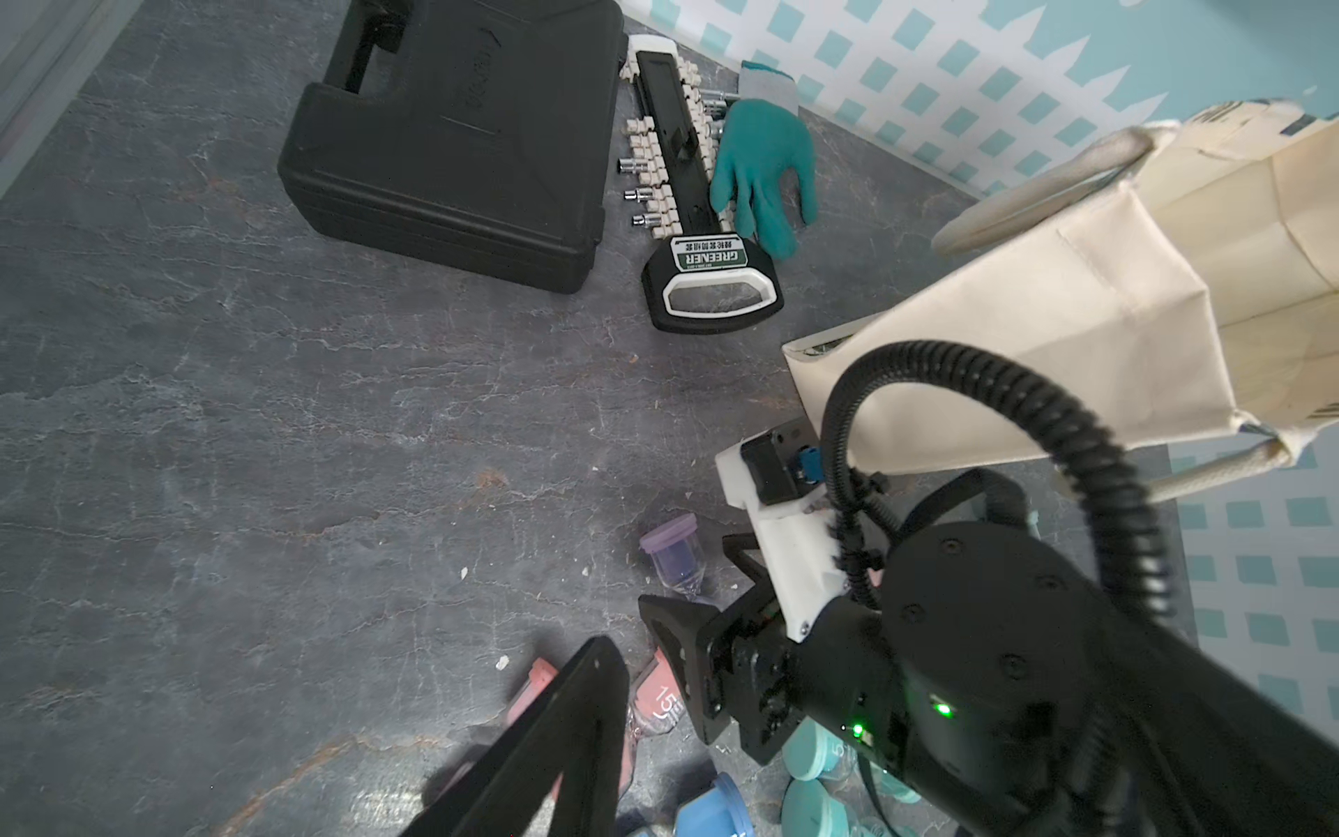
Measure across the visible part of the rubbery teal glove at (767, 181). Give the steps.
Actual span ≈ 11.4 cm
Endpoints: (755, 232), (785, 109)
Span in pixels = √((785 − 755)² + (232 − 109)²) = 127 px
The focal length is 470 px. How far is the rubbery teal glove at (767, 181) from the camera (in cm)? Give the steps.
Depth = focal length × actual span / span in pixels = 470 × 11.4 / 127 = 42.2 cm
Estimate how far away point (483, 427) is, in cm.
33.3
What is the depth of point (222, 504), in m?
0.247
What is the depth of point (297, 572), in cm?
26.0
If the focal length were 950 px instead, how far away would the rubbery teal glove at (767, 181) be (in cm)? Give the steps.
Depth = focal length × actual span / span in pixels = 950 × 11.4 / 127 = 85.3 cm
